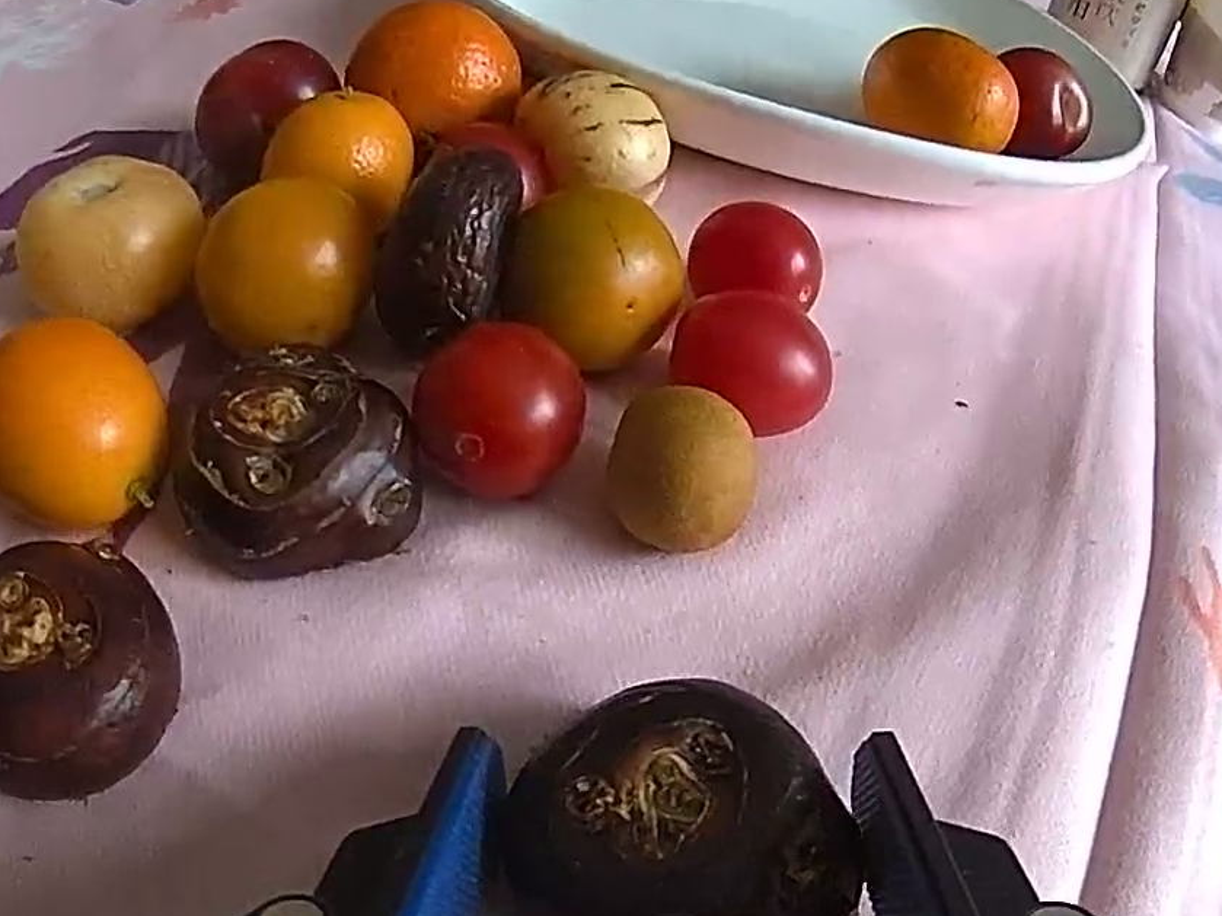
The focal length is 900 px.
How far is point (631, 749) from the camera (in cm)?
10.9
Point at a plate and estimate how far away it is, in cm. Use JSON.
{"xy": [750, 13], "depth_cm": 31.8}
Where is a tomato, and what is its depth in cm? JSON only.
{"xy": [500, 395], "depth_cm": 14.3}
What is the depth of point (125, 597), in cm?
11.3
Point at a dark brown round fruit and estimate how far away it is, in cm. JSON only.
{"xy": [56, 670], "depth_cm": 10.1}
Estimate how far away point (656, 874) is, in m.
0.100
